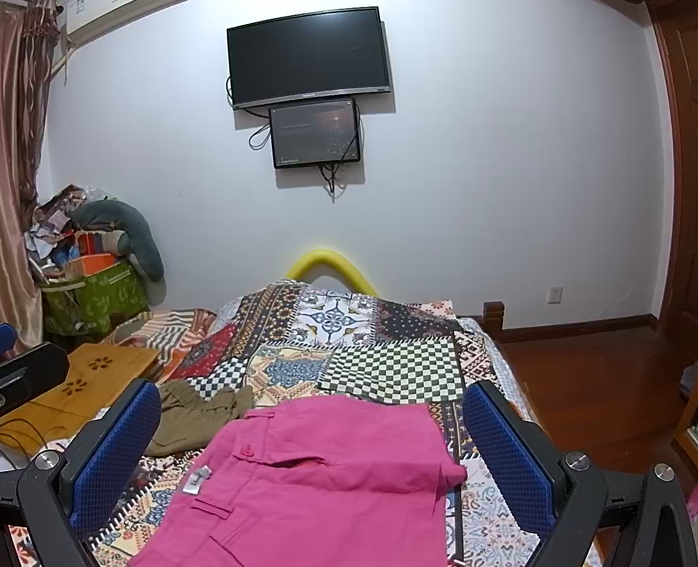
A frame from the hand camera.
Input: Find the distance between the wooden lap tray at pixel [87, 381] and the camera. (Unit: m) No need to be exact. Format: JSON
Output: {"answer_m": 0.76}
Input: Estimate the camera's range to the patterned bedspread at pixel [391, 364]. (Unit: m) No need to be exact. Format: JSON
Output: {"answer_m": 0.73}
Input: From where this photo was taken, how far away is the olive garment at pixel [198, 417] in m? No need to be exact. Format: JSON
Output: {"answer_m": 0.57}
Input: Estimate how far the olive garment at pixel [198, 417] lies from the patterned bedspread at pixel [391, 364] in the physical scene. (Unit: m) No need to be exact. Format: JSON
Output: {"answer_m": 0.39}
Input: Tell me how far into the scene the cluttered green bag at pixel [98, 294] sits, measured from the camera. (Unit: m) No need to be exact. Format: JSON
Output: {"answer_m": 1.41}
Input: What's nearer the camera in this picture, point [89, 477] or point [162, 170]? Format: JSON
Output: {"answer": "point [89, 477]"}
